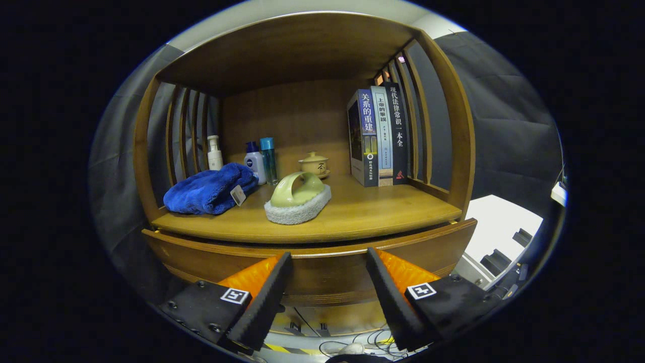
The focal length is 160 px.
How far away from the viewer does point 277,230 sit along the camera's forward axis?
19.5cm

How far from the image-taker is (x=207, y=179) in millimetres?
287

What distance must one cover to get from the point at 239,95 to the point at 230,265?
61.1cm

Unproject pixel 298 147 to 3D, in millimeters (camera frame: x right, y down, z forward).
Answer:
(-90, -148, 511)

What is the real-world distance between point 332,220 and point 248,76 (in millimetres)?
504

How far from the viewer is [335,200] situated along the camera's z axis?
28.6 centimetres

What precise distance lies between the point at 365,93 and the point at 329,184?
0.862ft

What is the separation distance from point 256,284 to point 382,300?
3.21 inches

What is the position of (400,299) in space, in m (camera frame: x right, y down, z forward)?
(0.039, 0.067, 0.060)

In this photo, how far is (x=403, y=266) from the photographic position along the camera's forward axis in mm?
98

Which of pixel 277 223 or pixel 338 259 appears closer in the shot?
pixel 338 259

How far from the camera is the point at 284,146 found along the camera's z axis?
20.02 inches

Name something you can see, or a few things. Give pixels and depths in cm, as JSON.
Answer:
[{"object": "countertop", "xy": [363, 212], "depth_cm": 22.8}, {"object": "white pump bottle", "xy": [214, 153], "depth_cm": 40.3}, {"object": "green-handled scrub brush", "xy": [298, 197], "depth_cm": 22.3}, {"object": "teal bottle", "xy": [269, 159], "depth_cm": 43.3}, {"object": "blue towel", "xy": [209, 190], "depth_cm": 22.6}, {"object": "small lidded pot", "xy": [314, 163], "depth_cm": 42.9}]

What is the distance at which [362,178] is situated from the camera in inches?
14.40

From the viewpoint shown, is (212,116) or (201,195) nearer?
(201,195)

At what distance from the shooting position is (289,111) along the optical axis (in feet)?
1.55

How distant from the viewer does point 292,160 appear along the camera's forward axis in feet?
1.71

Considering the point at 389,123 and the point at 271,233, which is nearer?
the point at 271,233
